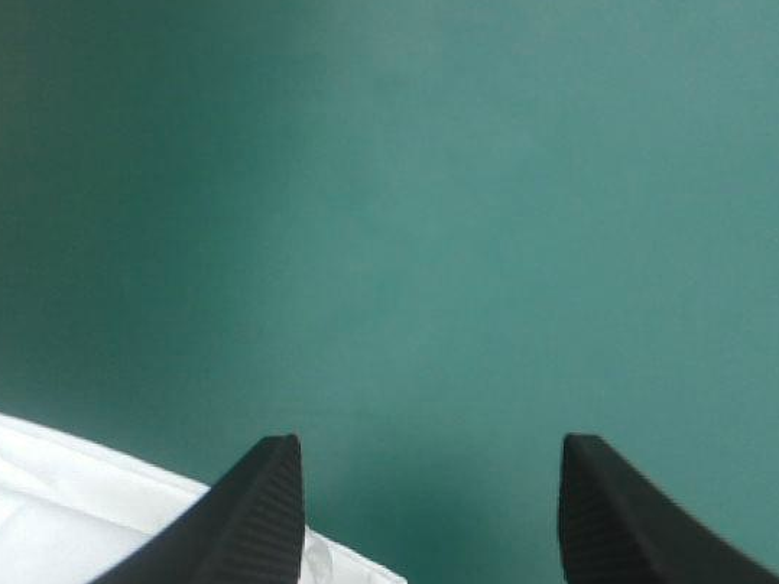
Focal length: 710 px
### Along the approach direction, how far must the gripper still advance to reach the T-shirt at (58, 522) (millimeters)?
About 85 mm.

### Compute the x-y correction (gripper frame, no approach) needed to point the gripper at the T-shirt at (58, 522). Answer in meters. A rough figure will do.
It's 0.11 m left and 0.07 m down.

